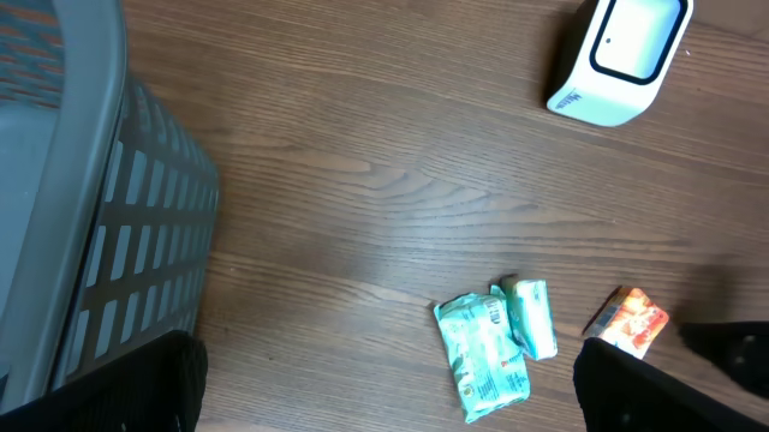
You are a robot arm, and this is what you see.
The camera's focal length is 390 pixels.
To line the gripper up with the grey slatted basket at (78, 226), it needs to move 4.2 in left.
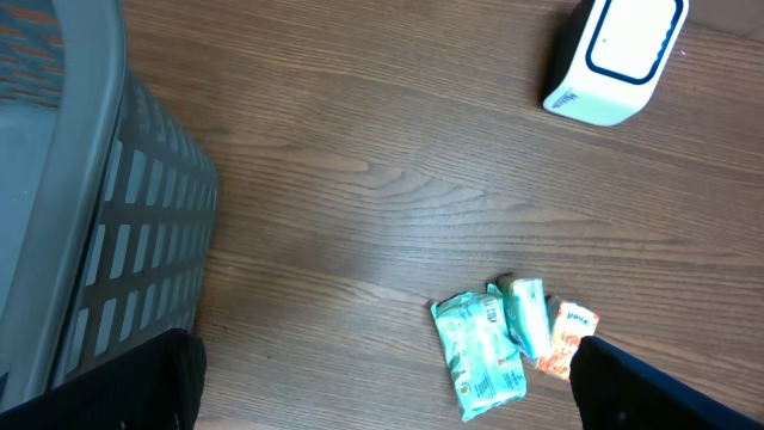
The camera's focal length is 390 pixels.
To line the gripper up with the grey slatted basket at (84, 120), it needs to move 4.1 in left.
